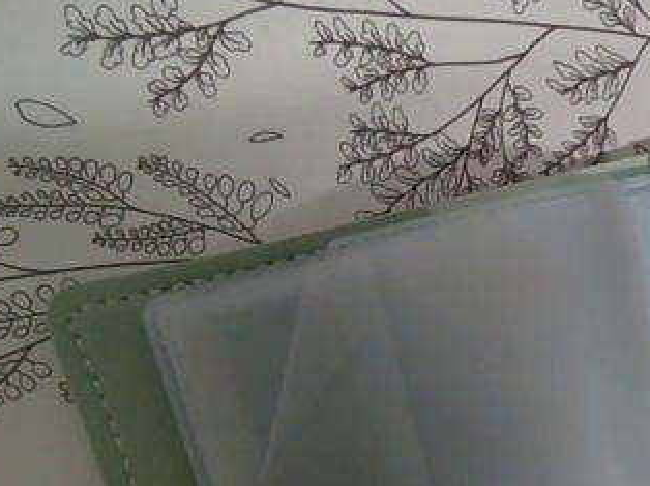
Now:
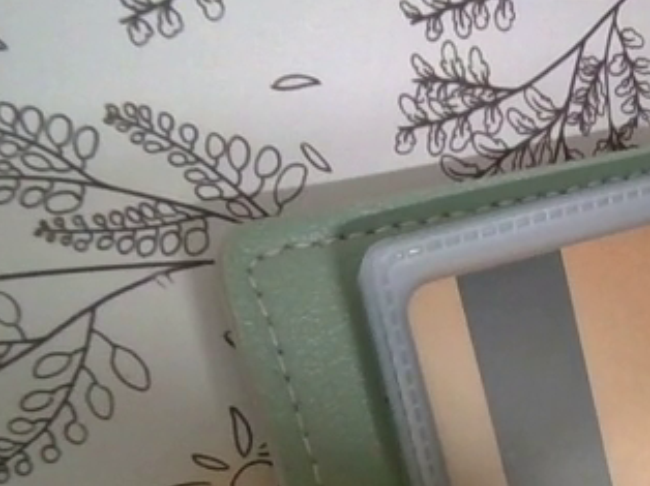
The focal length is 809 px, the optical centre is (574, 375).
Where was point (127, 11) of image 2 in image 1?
[152, 95]
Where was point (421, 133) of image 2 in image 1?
[356, 168]
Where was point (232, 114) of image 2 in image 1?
[222, 160]
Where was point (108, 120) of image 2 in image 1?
[139, 167]
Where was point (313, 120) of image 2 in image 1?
[277, 162]
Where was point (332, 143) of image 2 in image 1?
[291, 177]
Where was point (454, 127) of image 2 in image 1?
[381, 163]
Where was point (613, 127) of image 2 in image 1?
[507, 159]
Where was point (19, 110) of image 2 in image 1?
[83, 162]
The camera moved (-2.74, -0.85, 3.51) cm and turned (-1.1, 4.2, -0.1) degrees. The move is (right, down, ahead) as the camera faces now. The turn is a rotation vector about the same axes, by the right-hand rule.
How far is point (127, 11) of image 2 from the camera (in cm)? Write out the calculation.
Same point in image 1: (152, 95)
Lens distortion: small
Without the rotation = (152, 95) rotated by (1.1, -4.2, 0.1) degrees = (71, 64)
Shift in x = 71 - 127 = -56 px
Pixels from centre = 71 - 574 = -503 px
Depth = (focal length * move right - pixels from centre * move ahead) / shift = (809 * (-2.74) - (-503) * 3.51) / (-56) = (-2216.66 - (-1765.53)) / (-56) = -451.13 / (-56) = 8.1 cm
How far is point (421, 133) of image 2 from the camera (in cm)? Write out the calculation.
Same point in image 1: (356, 168)
Lens distortion: small
Without the rotation = (356, 168) rotated by (1.1, -4.2, 0.1) degrees = (290, 146)
Shift in x = 290 - 421 = -131 px
Pixels from centre = 290 - 574 = -284 px
Depth = (focal length * move right - pixels from centre * move ahead) / shift = (809 * (-2.74) - (-284) * 3.51) / (-131) = (-2216.66 - (-996.84)) / (-131) = -1219.82 / (-131) = 9.3 cm
